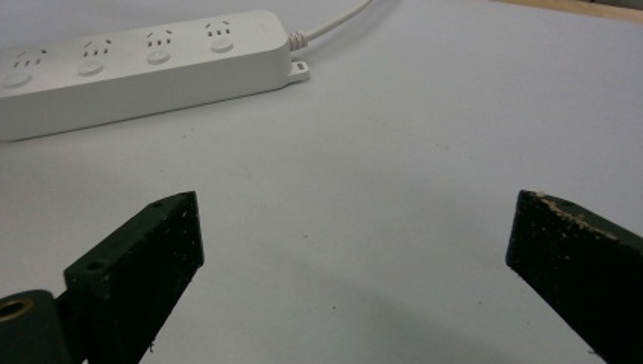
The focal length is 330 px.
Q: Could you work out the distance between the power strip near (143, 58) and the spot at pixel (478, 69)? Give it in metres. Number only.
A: 0.241
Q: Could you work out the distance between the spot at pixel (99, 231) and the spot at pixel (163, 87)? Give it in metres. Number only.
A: 0.099
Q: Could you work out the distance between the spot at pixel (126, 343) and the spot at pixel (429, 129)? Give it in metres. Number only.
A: 0.191
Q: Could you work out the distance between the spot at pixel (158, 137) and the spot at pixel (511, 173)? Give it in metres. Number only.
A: 0.214
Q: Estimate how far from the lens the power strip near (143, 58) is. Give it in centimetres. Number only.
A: 21.6
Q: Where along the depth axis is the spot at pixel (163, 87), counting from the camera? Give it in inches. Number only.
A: 8.4
